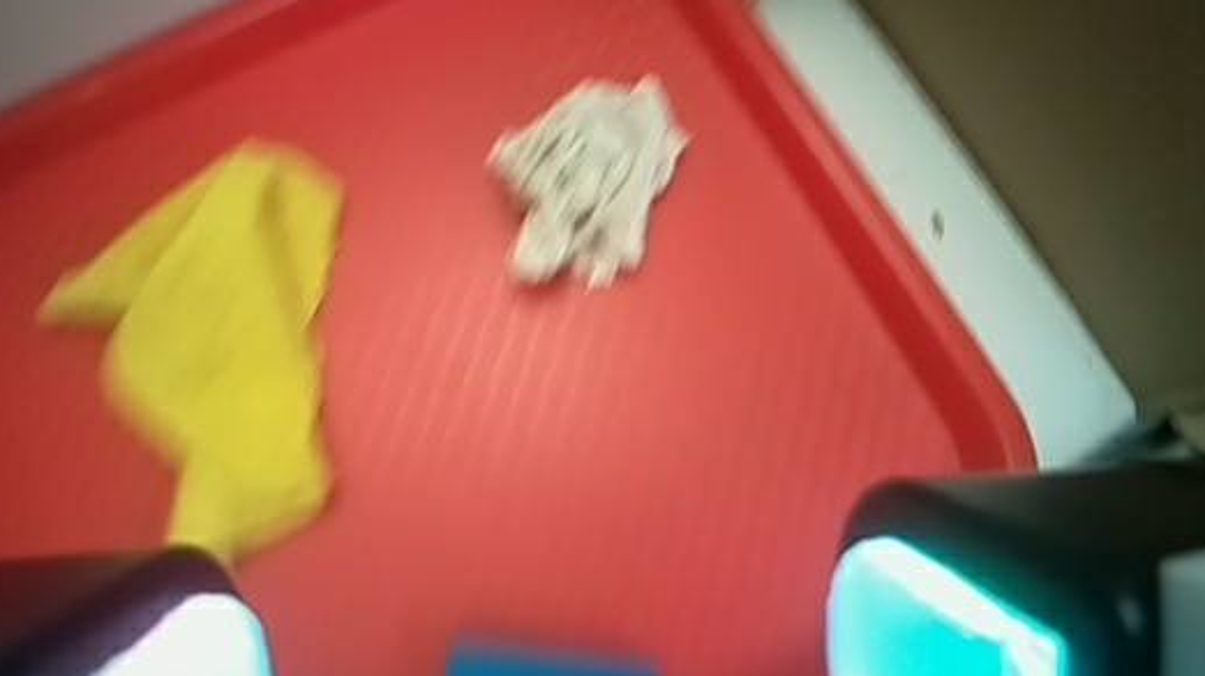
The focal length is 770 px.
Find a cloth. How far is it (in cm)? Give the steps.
Pixel: (211, 287)
Endpoints: (160, 202), (329, 491)
Apparent size = sqrt((329 - 160)**2 + (491 - 202)**2) = 335 px
True size ~ 11.1 cm
Distance = focal length * true size / apparent size = 770 * 11.1 / 335 = 25.5 cm
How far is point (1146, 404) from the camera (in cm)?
25.3
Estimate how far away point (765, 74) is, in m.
0.263
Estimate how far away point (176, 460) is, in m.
0.240
